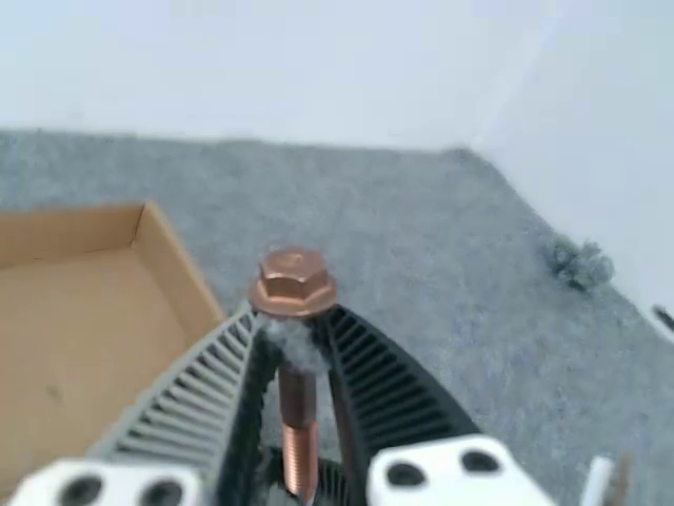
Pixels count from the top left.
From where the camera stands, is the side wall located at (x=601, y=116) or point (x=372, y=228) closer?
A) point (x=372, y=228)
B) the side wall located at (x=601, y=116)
A) point (x=372, y=228)
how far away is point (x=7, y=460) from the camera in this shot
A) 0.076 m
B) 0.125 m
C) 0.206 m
C) 0.206 m
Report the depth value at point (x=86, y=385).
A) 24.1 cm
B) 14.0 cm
A) 24.1 cm
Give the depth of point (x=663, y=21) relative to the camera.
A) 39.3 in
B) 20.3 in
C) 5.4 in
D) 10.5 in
B) 20.3 in
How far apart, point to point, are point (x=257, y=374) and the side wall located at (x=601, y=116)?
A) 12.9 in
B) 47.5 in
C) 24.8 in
C) 24.8 in
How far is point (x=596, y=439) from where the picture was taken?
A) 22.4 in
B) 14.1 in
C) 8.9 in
B) 14.1 in
